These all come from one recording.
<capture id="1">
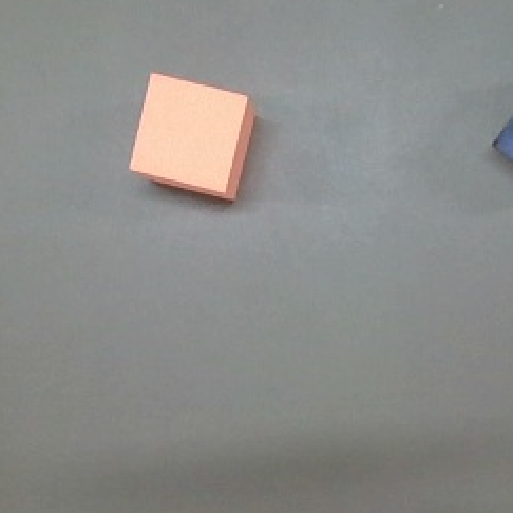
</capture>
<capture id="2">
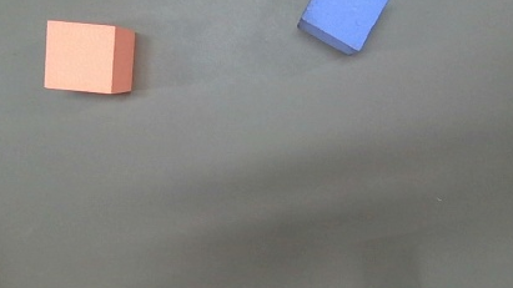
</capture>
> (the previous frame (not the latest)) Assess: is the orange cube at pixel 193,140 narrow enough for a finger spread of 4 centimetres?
no
